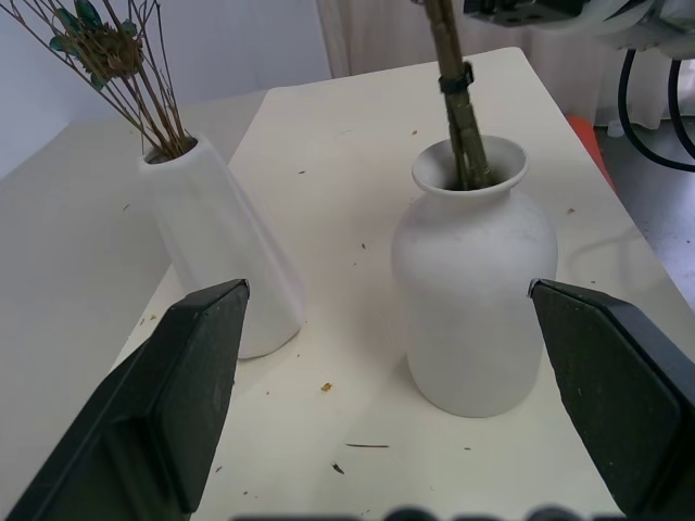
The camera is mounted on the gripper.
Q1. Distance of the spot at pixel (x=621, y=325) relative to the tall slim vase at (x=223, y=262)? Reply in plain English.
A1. Straight-line distance, the tall slim vase at (x=223, y=262) to the spot at pixel (x=621, y=325): 21 cm.

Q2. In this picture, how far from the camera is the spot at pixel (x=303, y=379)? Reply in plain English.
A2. In this image, the depth of the spot at pixel (x=303, y=379) is roughly 27 cm.

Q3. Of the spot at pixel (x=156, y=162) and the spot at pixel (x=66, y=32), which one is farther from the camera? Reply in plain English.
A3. Comparing the spot at pixel (x=156, y=162) and the spot at pixel (x=66, y=32), the more distant object is the spot at pixel (x=156, y=162).

